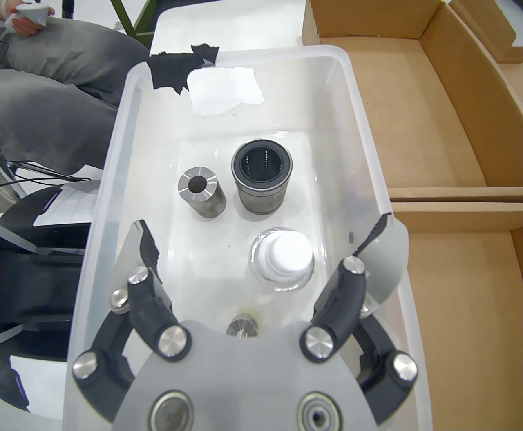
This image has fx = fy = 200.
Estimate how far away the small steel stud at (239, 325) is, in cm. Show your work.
Physical size ≈ 2.3 cm
Edges: (229, 325), (257, 325)
Size in pixels = 257 - 229 = 28 px
Depth = focal length * physical size / size in pixels = 200 * 2.3 / 28 = 16.4 cm
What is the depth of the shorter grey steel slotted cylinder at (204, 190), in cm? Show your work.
Physical size ≈ 3.6 cm
Edges: (190, 205), (217, 178)
Size in pixels = sqrt((217 - 190)^2 + (205 - 178)^2) = 38 px
Depth = focal length * physical size / size in pixels = 200 * 3.6 / 38 = 18.9 cm
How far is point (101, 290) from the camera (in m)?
0.12
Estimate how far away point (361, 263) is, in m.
0.08
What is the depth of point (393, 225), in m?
0.09
